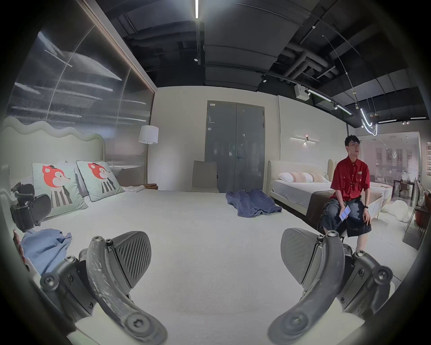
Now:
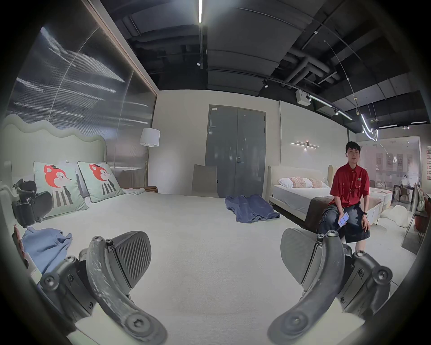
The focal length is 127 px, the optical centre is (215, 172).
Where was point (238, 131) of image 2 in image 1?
[237, 126]
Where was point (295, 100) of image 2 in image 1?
[293, 95]
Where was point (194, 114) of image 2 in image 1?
[193, 110]
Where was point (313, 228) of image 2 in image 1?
[315, 222]
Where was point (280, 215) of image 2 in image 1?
[282, 209]
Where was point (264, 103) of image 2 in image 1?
[263, 98]
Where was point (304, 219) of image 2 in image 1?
[305, 213]
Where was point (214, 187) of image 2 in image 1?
[214, 182]
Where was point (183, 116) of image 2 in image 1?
[181, 113]
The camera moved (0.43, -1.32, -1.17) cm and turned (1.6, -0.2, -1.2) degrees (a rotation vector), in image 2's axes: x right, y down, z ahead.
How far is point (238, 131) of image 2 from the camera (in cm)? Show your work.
Match in image 1: (237, 126)
Lens distortion: small
Corrected for the turn = (237, 126) rotated by (-1.6, 0.2, 1.2) degrees = (238, 130)
Disparity in y = 130 − 131 = -1 px, too small to triangulate
Estimated depth ≈ 287.7 cm
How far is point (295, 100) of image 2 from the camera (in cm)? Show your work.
Match in image 1: (293, 95)
Lens distortion: too large to triangulate
Estimated depth ≈ 291.2 cm
